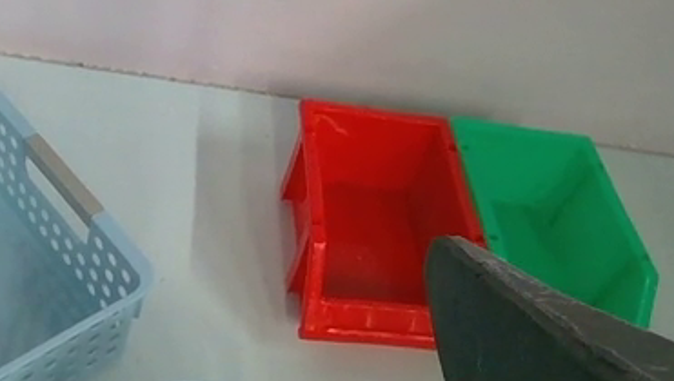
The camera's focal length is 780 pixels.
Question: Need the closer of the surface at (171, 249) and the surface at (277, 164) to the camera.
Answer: surface at (171, 249)

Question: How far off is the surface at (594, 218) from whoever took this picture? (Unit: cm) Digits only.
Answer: 63.8

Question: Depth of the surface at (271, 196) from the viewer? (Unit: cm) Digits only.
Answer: 63.9

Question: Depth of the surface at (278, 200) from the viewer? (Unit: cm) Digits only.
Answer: 63.7

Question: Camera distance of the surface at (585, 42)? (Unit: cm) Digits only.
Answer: 73.1

